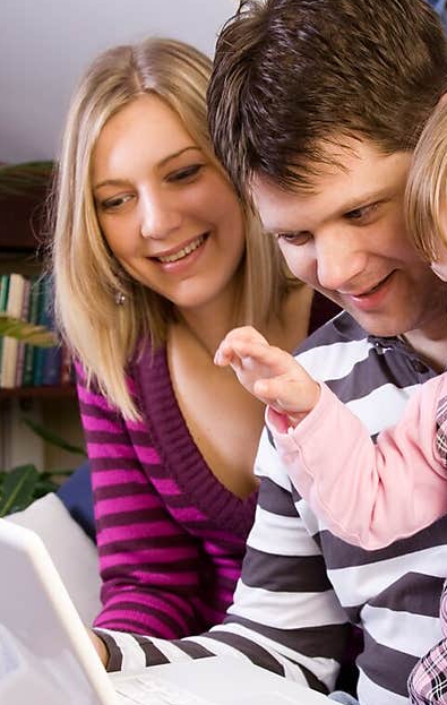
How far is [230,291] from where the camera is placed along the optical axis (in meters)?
1.72

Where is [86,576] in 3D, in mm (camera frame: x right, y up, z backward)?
(-197, -320, -1982)

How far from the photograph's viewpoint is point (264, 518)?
57.0 inches

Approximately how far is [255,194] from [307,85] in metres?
0.12

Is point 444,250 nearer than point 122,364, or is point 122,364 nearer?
point 444,250

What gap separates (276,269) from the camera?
1.67 m

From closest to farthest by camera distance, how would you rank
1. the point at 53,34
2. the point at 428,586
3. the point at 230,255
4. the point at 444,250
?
the point at 444,250, the point at 428,586, the point at 230,255, the point at 53,34

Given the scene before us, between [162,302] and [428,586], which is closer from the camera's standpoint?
[428,586]

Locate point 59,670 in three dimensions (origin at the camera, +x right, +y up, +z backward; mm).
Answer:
(-106, -204, -886)

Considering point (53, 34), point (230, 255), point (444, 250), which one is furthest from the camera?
point (53, 34)

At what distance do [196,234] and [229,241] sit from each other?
0.05 metres

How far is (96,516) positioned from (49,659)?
2.87 feet

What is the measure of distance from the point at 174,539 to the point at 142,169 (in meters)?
0.45

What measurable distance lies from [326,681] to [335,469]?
41 cm

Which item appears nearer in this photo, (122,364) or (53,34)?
(122,364)

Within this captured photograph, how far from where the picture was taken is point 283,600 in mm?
1430

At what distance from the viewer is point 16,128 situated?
153 inches

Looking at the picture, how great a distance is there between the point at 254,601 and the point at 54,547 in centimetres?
61

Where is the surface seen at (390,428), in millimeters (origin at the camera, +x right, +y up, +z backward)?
(144, -65, -1190)

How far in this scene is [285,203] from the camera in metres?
1.23

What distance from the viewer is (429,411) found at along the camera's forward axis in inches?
45.3

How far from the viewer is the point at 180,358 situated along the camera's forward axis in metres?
1.74

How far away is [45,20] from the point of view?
133 inches
